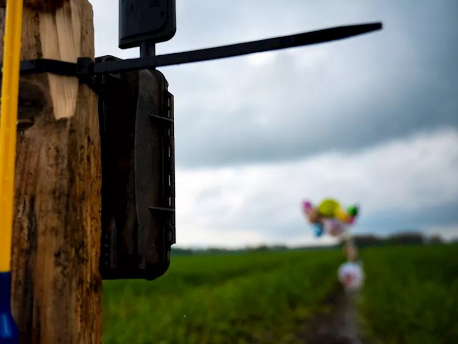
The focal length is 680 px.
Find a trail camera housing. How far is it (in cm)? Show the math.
Position in the image: (137, 173)
Opposite edges: (135, 71), (137, 278)
Size in the image = sqrt((137 - 135)**2 + (278 - 71)**2) = 207 px
Actual size ~ 13.0 cm
Distance from the camera = focal length * actual size / size in the image = 680 * 13.0 / 207 = 42.7 cm
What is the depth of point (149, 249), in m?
0.430
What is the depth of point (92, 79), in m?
0.424
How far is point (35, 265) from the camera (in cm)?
41.1
